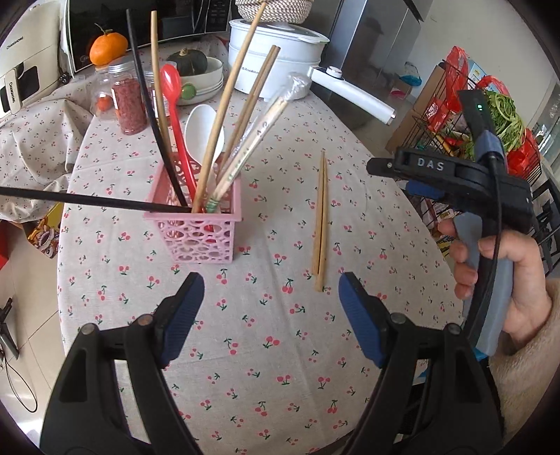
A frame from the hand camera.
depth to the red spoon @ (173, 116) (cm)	17
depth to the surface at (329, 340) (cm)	20
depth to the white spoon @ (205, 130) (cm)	17
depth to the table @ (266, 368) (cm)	18
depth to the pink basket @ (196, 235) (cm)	18
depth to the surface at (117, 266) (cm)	20
